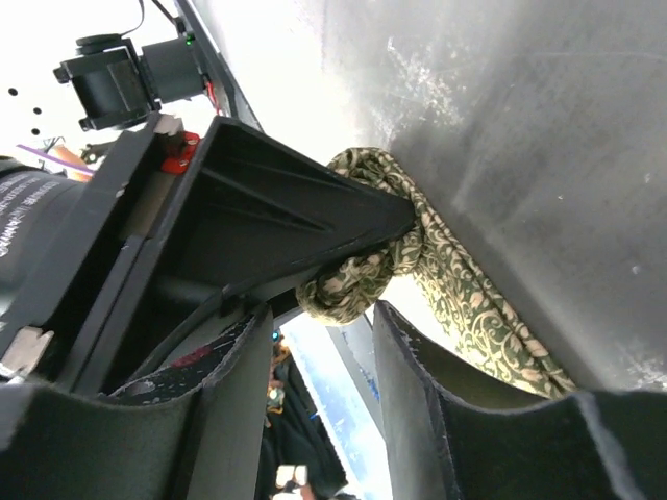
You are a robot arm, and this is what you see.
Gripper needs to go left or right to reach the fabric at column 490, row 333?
right
